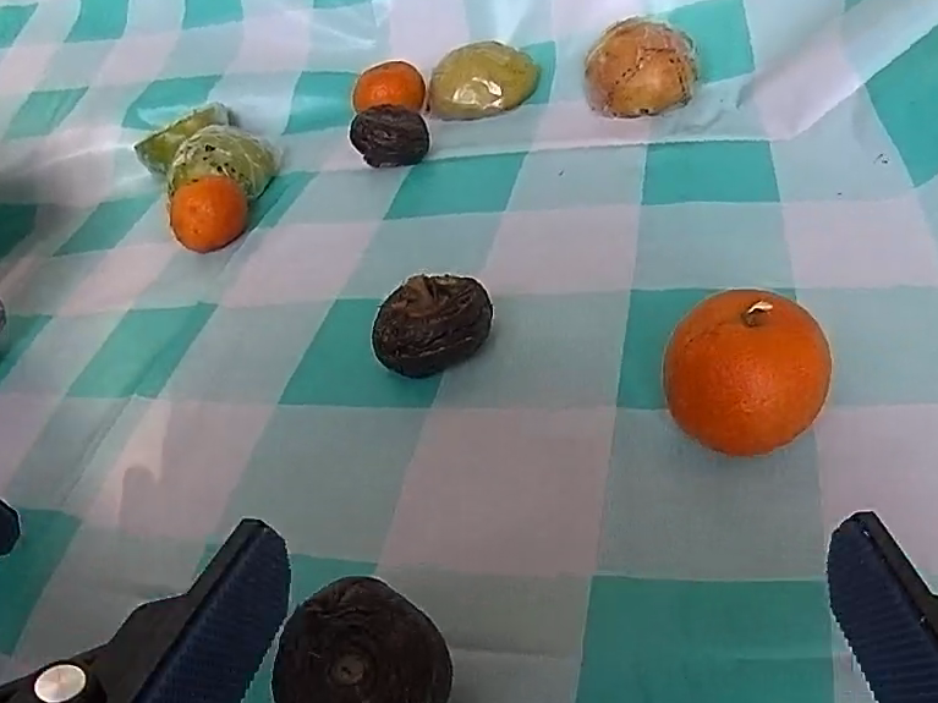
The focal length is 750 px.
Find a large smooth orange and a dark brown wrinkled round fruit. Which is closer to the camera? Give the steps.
Large smooth orange: pixel (747, 373), depth ≈ 17.8 cm
Dark brown wrinkled round fruit: pixel (362, 687), depth ≈ 13.7 cm
Depths: 13.7 < 17.8
Answer: dark brown wrinkled round fruit
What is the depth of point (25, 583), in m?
0.190
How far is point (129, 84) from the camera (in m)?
0.440
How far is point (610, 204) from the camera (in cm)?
30.5
